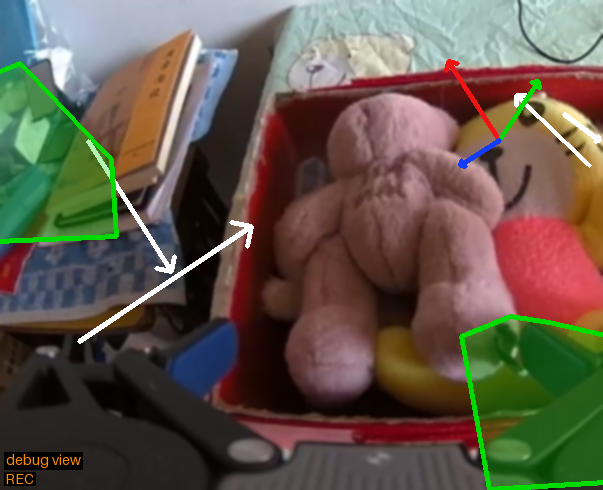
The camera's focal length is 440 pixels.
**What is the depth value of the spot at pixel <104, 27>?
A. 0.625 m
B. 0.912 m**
A.

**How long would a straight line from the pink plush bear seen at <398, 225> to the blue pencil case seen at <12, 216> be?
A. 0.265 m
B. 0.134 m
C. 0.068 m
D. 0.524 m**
D.

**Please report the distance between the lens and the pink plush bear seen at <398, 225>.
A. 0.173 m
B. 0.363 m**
A.

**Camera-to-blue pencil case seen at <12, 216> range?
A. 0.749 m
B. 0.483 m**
B.

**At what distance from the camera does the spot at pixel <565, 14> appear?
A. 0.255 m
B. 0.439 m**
B.

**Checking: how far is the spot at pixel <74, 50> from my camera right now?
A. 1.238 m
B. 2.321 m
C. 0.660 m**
C.

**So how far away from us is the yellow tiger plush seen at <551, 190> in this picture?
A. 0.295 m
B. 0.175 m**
B.

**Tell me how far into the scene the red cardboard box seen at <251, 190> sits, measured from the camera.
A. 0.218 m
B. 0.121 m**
A.

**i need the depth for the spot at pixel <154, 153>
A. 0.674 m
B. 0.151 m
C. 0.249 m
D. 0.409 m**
D.

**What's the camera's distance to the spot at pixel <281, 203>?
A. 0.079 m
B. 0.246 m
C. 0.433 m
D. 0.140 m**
B.

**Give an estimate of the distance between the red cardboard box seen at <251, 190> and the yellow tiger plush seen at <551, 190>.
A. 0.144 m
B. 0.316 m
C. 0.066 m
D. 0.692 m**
A.

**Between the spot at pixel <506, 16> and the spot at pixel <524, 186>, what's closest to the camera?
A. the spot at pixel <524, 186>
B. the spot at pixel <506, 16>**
A.

